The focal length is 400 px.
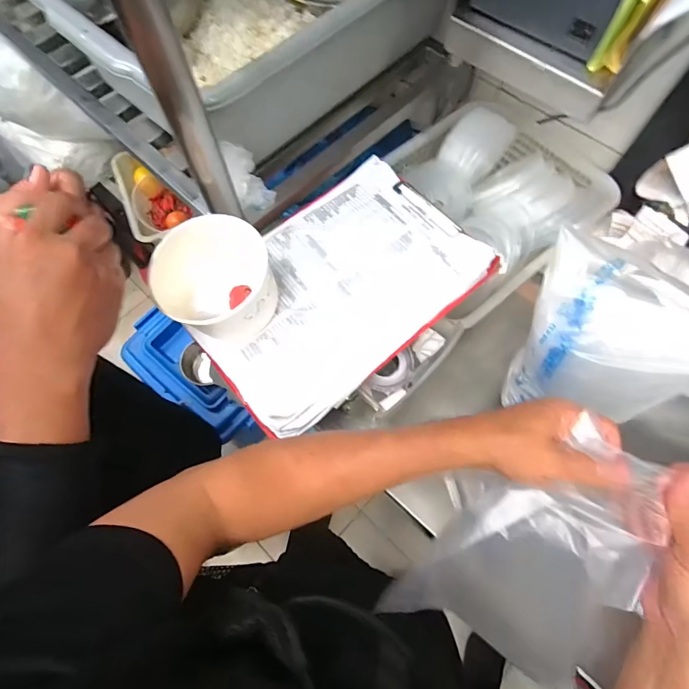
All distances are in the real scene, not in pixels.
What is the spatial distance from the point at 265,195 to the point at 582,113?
35.6 centimetres

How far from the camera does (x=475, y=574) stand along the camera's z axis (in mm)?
448

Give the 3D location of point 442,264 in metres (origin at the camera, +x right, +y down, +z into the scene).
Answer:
(0.120, -0.098, 0.493)

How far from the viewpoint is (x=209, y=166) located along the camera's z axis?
0.414m

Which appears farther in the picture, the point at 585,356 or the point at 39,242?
the point at 585,356

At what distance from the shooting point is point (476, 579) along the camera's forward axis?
0.446m

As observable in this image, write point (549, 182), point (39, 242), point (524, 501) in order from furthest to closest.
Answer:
point (549, 182), point (524, 501), point (39, 242)

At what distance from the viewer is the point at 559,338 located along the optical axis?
37.8 cm

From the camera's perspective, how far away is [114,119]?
59.3 cm

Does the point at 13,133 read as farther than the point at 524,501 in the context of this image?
Yes

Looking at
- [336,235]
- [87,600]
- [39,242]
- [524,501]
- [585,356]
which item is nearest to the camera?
[87,600]

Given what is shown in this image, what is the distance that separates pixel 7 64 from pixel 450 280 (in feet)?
3.650

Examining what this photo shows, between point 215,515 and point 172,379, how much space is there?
86.9cm

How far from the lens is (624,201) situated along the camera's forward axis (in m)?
0.691

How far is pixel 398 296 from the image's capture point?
484mm

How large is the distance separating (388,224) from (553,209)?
283 mm

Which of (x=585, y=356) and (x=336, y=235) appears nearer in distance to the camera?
(x=585, y=356)

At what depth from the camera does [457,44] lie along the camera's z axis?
44.5 centimetres

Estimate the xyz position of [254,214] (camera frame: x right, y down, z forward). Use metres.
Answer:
(-0.118, -0.171, 0.527)

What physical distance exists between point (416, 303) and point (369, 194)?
17.5 cm

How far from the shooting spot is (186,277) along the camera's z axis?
41.2cm

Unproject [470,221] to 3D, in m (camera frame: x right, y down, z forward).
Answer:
(0.207, -0.203, 0.657)

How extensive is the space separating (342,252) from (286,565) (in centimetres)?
57.2
